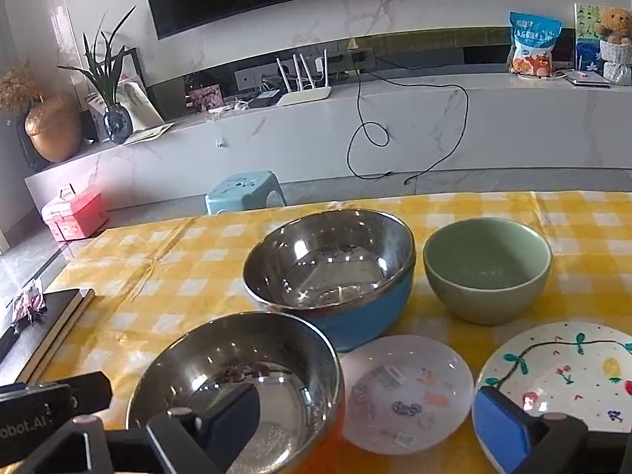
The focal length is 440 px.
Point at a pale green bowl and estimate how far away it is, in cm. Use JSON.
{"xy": [488, 268], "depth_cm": 35.4}
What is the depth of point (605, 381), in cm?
25.9
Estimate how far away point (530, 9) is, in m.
1.294
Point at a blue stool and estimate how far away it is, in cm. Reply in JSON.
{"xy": [244, 191], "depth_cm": 127.2}
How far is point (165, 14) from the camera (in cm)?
136.1
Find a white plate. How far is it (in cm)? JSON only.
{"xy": [408, 385], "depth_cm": 29.2}
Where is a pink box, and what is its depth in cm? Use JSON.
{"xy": [72, 215], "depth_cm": 155.1}
